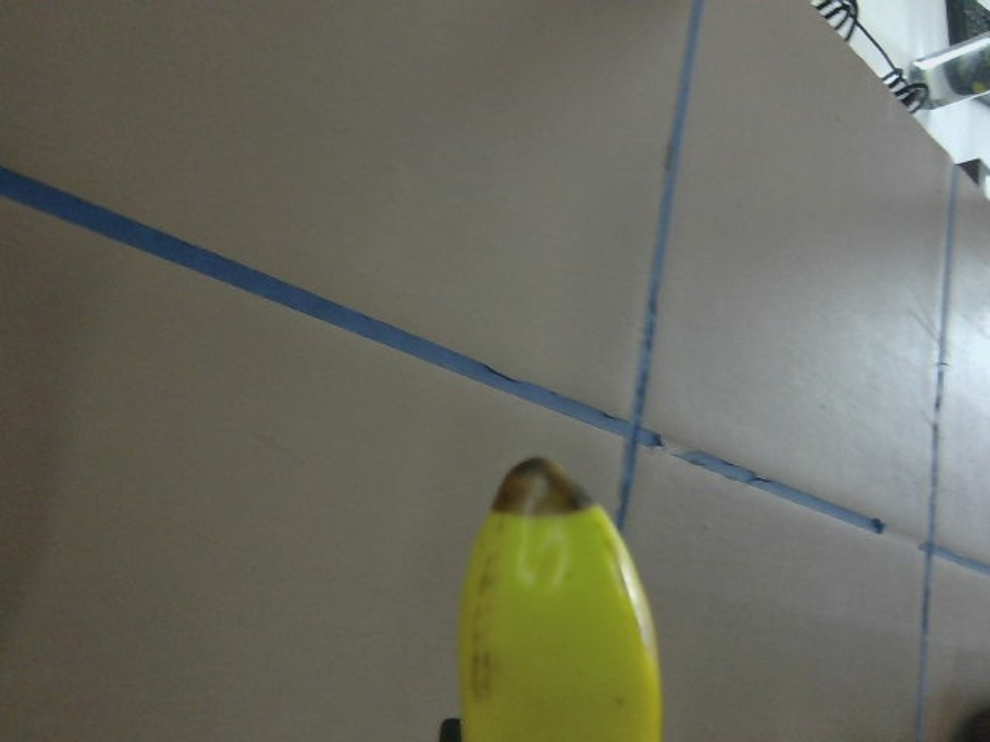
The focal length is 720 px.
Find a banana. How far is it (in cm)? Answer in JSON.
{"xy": [559, 665], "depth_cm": 13.4}
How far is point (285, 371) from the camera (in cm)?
31.1
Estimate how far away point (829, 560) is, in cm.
55.4
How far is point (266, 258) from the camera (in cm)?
31.0
